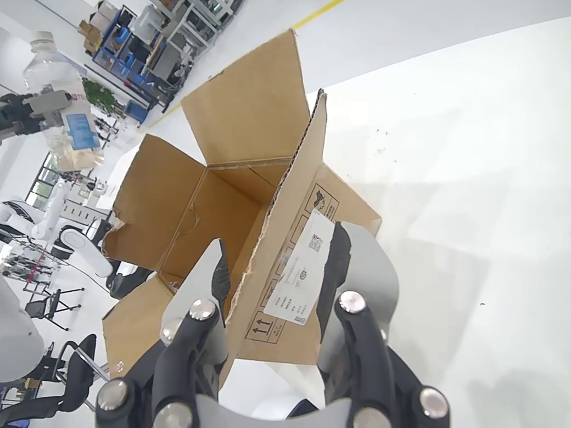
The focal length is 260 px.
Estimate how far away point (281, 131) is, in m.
0.305
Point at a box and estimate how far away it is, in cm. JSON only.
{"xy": [199, 202], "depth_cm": 51.9}
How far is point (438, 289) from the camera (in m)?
0.303
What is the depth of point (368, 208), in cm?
35.9
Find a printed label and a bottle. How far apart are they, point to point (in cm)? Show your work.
Printed label: pixel (297, 291), depth ≈ 30.4 cm
Bottle: pixel (72, 140), depth ≈ 34.7 cm
Offset across the image ≈ 35.8 cm
Depth offset = 34.7 − 30.4 = 4.3 cm
Straight-line distance = √(offset across the image² + depth offset²) = √(35.8² + 4.3²) = 36.1 cm
